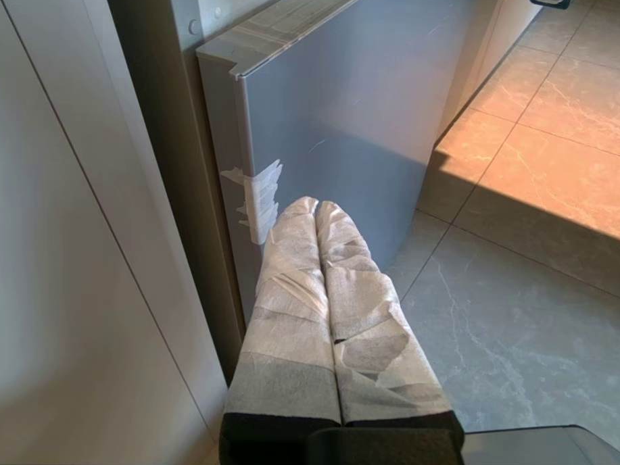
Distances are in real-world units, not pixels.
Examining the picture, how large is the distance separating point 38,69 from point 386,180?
0.595m

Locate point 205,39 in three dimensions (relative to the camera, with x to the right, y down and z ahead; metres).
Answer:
(-0.086, -0.156, 0.354)

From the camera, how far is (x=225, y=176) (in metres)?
0.418

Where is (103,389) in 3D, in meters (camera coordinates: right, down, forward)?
(-0.230, 0.174, 0.471)

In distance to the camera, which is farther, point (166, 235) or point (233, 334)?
point (233, 334)

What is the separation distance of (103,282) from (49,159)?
0.466ft

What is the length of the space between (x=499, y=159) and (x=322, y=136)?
1.165 meters

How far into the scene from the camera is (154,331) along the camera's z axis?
510 mm

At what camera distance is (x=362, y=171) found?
2.123ft

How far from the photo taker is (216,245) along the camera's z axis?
0.515 metres

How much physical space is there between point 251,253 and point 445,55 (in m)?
0.512

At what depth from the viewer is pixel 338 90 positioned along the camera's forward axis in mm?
463

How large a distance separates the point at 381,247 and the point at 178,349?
1.771 ft

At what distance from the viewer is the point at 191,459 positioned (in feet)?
2.625

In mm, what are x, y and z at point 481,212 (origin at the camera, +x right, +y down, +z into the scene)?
(485, -58, 1323)

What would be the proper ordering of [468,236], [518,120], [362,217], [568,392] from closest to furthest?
[362,217]
[568,392]
[468,236]
[518,120]

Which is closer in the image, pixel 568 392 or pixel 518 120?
pixel 568 392

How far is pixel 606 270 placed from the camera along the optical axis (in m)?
1.201

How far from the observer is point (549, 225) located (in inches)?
51.10

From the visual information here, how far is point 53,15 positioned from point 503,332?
42.66 inches

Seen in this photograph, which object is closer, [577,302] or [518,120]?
[577,302]

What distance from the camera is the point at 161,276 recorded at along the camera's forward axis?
47.6cm

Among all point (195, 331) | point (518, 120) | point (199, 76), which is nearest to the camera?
point (199, 76)
